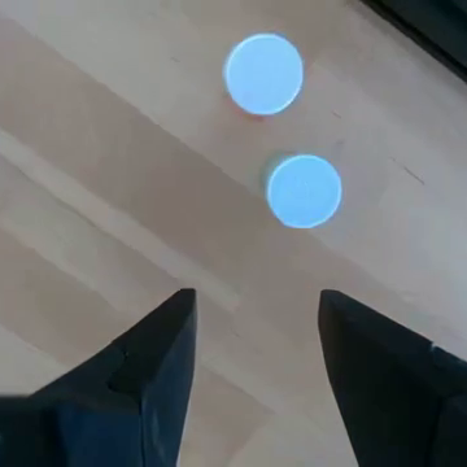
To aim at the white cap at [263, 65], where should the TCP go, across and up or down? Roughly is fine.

0 inches to the right / 2 inches up

